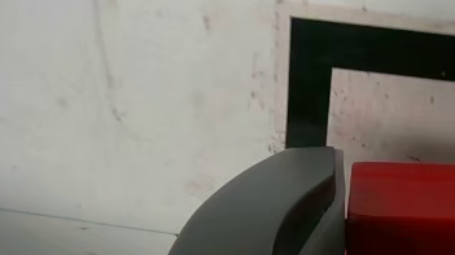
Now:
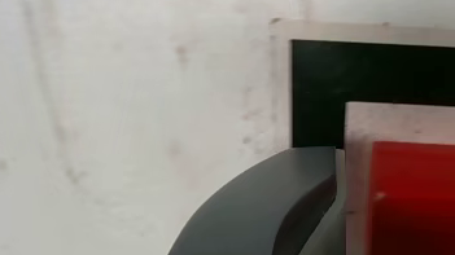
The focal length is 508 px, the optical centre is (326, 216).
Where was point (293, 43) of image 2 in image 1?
[293, 20]
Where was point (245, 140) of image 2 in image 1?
[252, 94]
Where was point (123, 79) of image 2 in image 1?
[161, 40]
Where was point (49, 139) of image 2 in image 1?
[101, 83]
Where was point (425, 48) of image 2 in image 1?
[394, 30]
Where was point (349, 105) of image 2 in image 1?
[334, 70]
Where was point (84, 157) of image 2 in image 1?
[127, 99]
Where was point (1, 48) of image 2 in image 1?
[70, 10]
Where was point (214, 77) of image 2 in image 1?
[231, 42]
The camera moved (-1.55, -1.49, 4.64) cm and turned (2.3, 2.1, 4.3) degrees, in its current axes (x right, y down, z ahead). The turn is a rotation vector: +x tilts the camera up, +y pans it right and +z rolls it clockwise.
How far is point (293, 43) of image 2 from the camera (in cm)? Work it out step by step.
Match in image 1: (293, 20)
Lens distortion: small
Corrected for the turn = (293, 20) rotated by (-2.3, -2.1, -4.3) degrees = (261, 46)
Disparity in x = 261 - 293 = -32 px
Pixels from centre = 261 - 326 = -65 px
Depth = (focal length × move right - pixels from centre × move ahead) / disparity = (508 × (-1.55) - (-65) × 4.64) / (-32) = (-787.4 - (-301.6)) / (-32) = -485.8 / (-32) = 15.2 cm
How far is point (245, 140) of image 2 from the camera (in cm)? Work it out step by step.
Match in image 1: (252, 94)
Lens distortion: small
Corrected for the turn = (252, 94) rotated by (-2.3, -2.1, -4.3) degrees = (225, 121)
Disparity in x = 225 - 245 = -20 px
Pixels from centre = 225 - 326 = -101 px
Depth = (focal length × move right - pixels from centre × move ahead) / disparity = (508 × (-1.55) - (-101) × 4.64) / (-20) = (-787.4 - (-468.64)) / (-20) = -318.76 / (-20) = 15.9 cm
